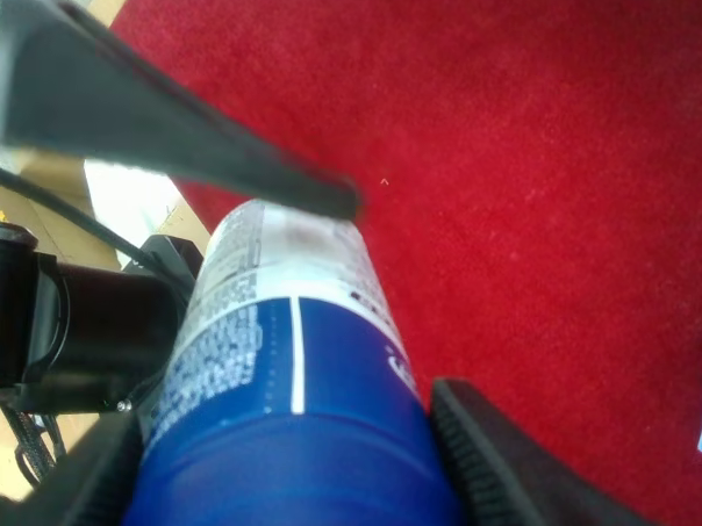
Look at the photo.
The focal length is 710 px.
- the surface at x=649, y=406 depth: 364 millimetres.
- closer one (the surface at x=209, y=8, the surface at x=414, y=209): The surface at x=414, y=209.
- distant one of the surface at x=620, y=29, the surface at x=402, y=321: The surface at x=402, y=321.
